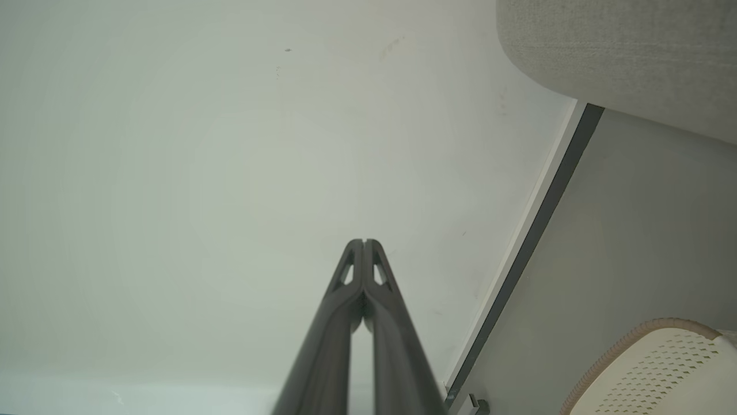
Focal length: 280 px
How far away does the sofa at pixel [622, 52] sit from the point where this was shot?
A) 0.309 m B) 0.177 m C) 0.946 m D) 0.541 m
B
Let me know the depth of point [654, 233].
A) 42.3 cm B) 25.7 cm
A
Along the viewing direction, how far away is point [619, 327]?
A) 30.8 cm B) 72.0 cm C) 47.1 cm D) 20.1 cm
C
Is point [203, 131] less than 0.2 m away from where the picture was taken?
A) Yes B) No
B
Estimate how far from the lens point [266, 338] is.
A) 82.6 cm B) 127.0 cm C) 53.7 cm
A
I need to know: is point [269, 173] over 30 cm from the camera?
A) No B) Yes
B
